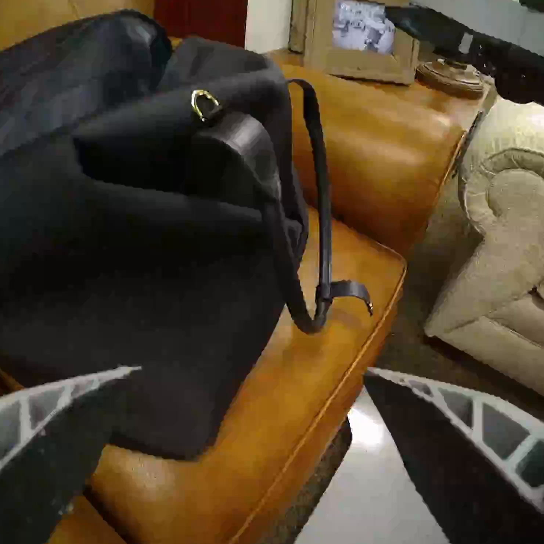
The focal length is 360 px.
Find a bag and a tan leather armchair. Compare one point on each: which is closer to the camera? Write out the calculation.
Bag: pixel (90, 194), depth ≈ 16.3 cm
Tan leather armchair: pixel (146, 538), depth ≈ 27.6 cm
Compare the depths: 16.3 < 27.6
Closer to the camera: bag
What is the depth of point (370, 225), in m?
0.593
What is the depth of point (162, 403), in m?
0.281
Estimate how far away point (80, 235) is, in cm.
17.8
